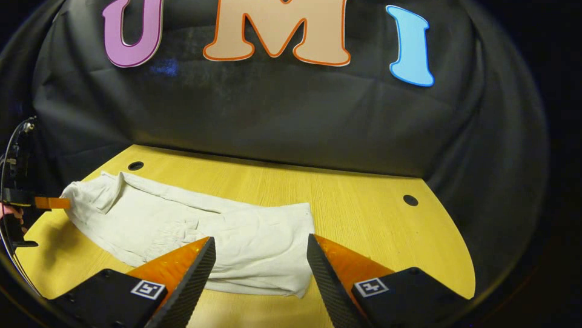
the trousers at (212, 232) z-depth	297mm
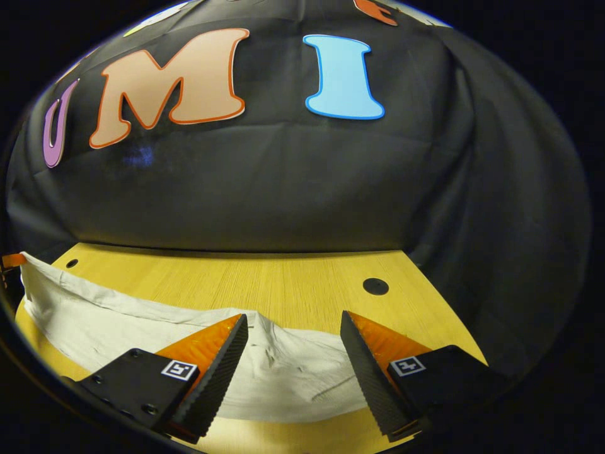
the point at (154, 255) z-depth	431mm
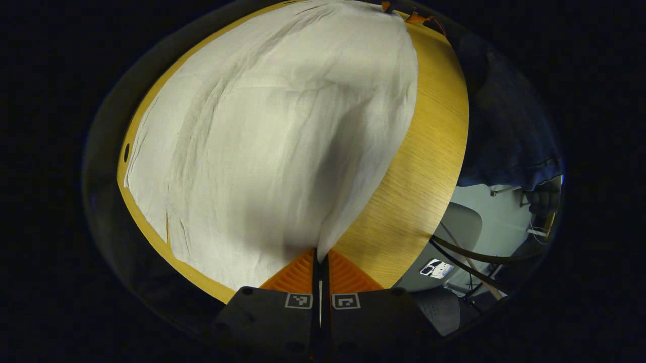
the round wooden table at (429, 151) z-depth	120mm
